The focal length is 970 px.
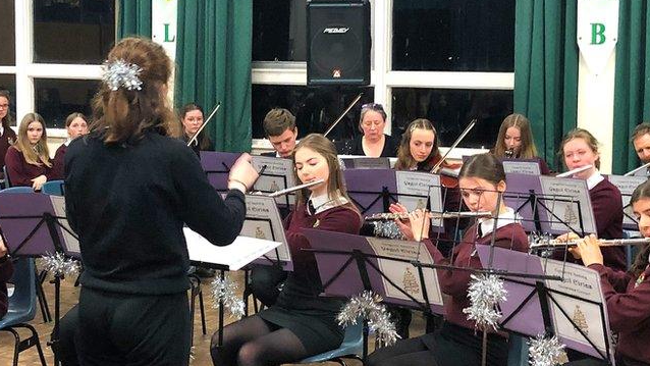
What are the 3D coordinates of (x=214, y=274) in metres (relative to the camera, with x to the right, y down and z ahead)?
(-0.76, 0.63, 6.76)

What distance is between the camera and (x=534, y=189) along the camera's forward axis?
15.4 feet

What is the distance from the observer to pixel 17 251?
152 inches

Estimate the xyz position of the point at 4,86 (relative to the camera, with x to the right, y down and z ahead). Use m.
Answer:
(-2.99, -0.90, 9.15)

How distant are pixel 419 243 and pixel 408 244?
1.9 inches

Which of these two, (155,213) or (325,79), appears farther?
(325,79)

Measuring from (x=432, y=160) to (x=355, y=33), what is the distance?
1896 mm

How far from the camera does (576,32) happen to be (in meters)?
6.60

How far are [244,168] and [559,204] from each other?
7.28 ft

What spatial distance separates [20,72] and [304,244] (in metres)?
5.97

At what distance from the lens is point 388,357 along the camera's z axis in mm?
3430

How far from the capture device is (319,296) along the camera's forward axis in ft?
12.2

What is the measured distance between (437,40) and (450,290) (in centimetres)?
448

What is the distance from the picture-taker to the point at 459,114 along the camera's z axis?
7.43m

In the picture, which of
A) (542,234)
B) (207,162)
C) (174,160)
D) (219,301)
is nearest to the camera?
(174,160)

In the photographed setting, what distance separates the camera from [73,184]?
2.59 metres

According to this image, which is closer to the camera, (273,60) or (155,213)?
(155,213)

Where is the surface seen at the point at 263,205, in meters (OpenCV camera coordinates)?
(-0.23, 0.08, 3.65)

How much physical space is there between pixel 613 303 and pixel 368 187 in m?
2.01

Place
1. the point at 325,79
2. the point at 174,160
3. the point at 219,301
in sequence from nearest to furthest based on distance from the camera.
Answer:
the point at 174,160
the point at 219,301
the point at 325,79

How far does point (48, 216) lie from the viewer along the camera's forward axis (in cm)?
374

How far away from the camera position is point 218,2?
7.61 metres

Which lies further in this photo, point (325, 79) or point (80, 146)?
point (325, 79)
